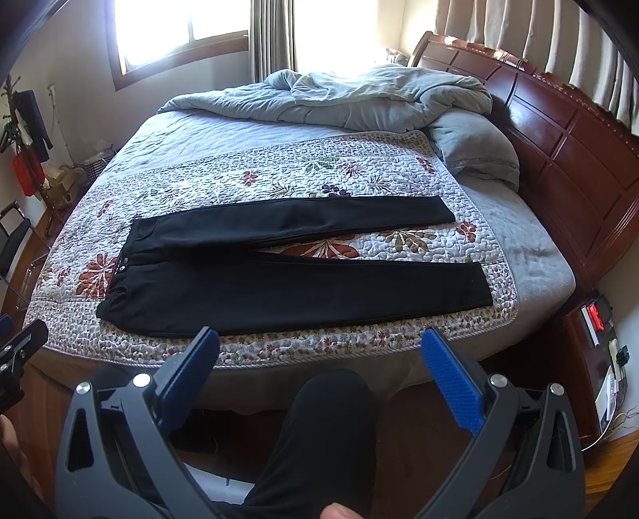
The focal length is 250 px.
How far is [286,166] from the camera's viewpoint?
0.748 metres

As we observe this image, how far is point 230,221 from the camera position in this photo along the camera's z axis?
56.7 cm

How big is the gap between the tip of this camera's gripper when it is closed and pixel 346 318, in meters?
0.307

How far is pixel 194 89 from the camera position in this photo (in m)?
1.550

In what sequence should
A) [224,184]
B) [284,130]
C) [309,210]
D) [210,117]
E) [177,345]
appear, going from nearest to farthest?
[177,345] → [309,210] → [224,184] → [284,130] → [210,117]

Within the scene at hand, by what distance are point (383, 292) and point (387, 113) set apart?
72.6 centimetres

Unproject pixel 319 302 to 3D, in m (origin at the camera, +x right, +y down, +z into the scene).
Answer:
(-0.004, 0.074, 0.445)

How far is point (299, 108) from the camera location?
0.952 meters

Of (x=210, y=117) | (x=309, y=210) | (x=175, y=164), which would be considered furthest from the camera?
(x=210, y=117)

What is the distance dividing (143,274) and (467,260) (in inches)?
30.08

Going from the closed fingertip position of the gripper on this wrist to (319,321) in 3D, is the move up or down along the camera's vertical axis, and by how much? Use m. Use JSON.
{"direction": "down", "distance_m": 0.068}

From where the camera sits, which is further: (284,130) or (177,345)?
(284,130)

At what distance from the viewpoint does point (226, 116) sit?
3.674 feet

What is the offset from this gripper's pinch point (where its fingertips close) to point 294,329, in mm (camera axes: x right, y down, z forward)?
(-48, 82, 286)

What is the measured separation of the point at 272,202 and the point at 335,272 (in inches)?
10.64

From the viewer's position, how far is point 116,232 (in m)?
0.550

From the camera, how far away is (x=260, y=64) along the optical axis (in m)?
1.434

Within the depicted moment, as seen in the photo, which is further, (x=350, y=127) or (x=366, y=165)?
(x=350, y=127)

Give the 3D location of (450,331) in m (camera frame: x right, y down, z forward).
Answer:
(0.257, 0.138, 0.425)

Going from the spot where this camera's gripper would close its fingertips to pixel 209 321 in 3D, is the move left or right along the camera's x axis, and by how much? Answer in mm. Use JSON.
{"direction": "left", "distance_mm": 208}

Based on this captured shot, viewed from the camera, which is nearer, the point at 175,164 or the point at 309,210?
the point at 309,210

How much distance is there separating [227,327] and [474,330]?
0.490 m

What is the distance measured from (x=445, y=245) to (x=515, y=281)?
0.734ft

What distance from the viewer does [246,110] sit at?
1.035 meters

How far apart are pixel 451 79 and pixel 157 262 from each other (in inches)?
50.55

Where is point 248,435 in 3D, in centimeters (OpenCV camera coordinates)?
(-28.8, 69.0, 76.1)

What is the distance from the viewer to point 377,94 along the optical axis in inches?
30.71
